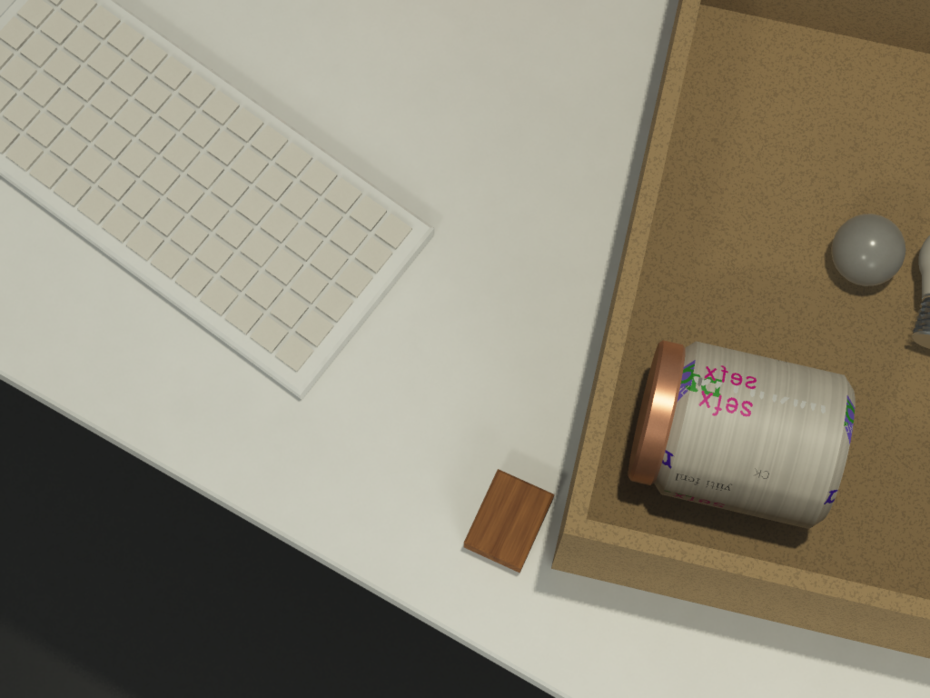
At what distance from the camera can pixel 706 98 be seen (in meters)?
1.06

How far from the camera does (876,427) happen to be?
1004 mm

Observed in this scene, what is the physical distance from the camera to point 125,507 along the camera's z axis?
6.336ft

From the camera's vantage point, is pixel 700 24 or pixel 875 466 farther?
pixel 700 24

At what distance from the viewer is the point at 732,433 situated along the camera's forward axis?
0.91 meters

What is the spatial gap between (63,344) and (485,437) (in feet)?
0.85

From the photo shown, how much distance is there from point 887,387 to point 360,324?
12.40 inches

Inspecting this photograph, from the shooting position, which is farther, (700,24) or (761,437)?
(700,24)

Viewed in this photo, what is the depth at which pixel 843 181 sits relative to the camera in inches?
41.19

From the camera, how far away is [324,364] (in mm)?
1004

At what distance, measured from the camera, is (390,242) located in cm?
101.9

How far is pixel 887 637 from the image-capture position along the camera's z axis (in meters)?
0.94

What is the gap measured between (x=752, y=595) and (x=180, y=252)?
38.9 cm

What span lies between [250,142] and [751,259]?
12.30 inches

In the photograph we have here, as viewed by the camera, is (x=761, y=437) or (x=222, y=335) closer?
(x=761, y=437)

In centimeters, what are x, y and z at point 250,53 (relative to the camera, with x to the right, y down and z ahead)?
(-13.5, -18.5, 107.1)

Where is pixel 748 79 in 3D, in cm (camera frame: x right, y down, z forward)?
(17.7, -16.8, 106.5)
